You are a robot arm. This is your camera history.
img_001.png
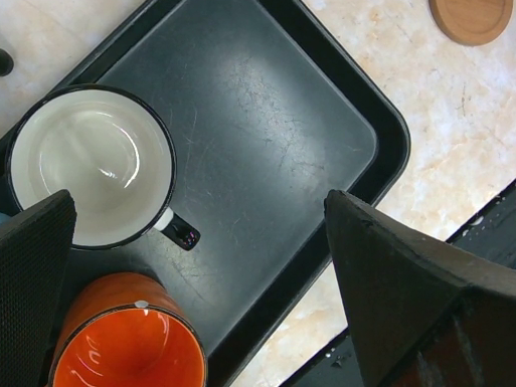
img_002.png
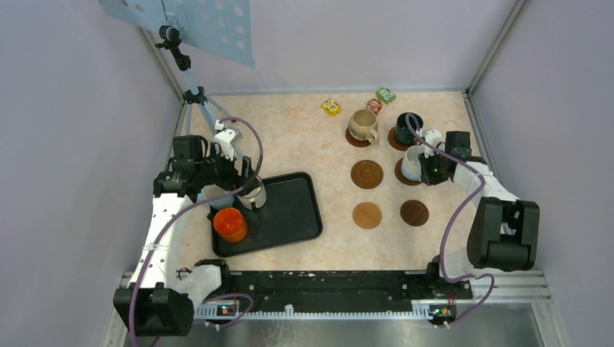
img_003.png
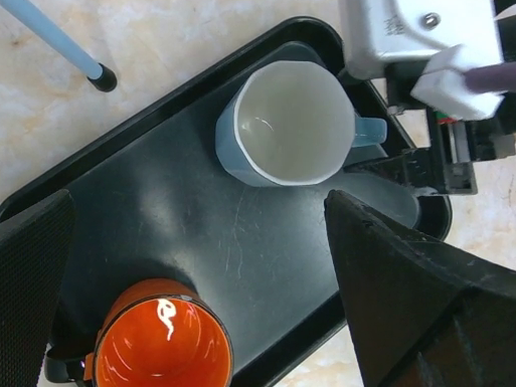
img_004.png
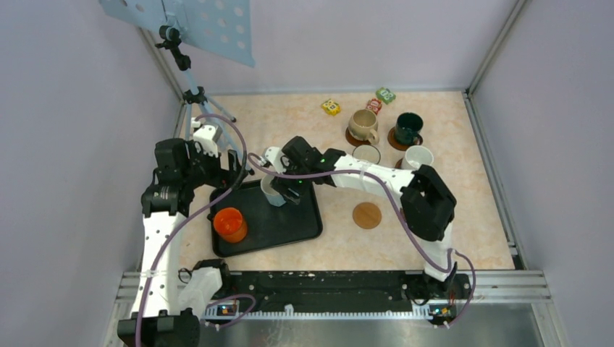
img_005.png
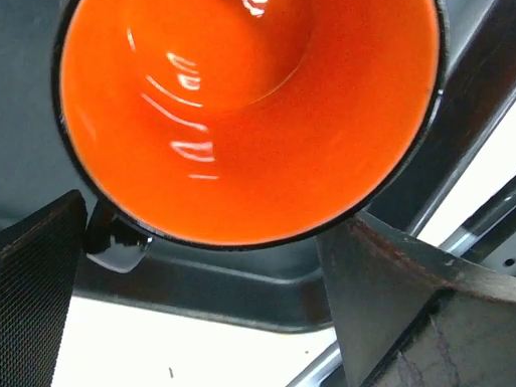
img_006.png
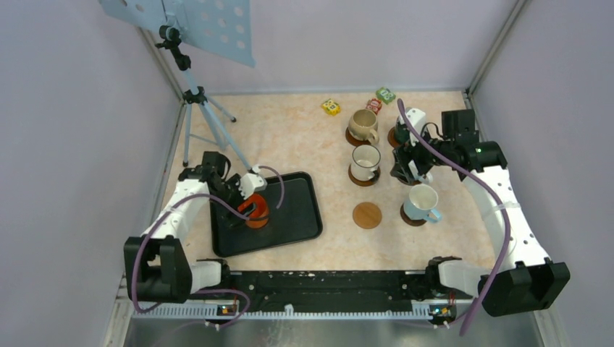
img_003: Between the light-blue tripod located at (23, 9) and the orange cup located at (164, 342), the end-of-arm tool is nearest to the light-blue tripod.
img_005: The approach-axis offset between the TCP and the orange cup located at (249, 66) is 39 mm.
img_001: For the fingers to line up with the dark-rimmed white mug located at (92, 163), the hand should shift 60 mm left.
